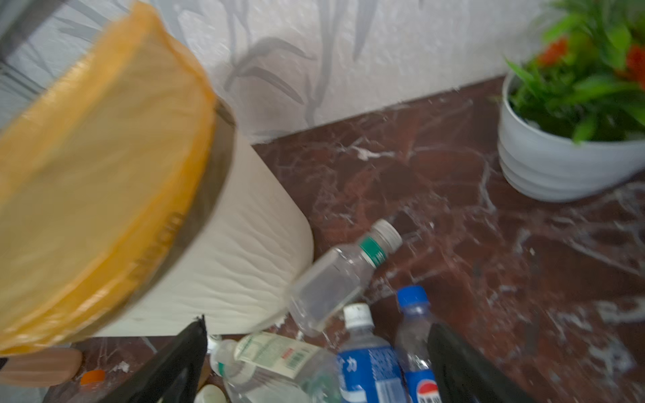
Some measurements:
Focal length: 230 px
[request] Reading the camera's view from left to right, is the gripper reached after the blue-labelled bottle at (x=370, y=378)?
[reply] No
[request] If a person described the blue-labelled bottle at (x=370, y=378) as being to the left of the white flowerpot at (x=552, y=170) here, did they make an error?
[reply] No
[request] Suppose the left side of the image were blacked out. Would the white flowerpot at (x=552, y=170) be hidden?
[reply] No
